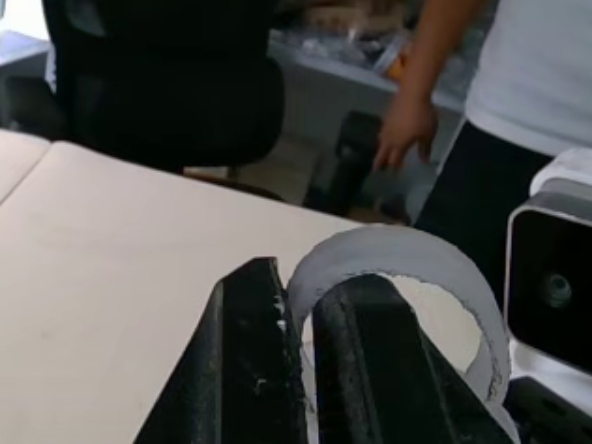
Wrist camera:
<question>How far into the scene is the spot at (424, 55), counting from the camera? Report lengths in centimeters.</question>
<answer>Approximately 96.3 centimeters</answer>
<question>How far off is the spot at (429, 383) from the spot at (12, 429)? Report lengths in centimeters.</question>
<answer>Approximately 32.8 centimeters</answer>
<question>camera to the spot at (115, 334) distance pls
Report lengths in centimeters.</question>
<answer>Approximately 43.6 centimeters</answer>
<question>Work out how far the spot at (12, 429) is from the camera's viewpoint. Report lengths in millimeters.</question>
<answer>Approximately 349 millimeters</answer>
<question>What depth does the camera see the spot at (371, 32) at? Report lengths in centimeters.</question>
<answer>Approximately 155.3 centimeters</answer>
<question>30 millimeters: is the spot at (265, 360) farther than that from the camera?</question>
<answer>Yep</answer>
